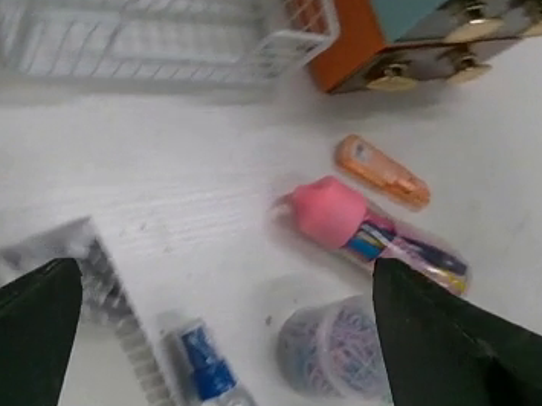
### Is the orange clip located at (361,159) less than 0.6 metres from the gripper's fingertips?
yes

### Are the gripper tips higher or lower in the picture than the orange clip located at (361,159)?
lower

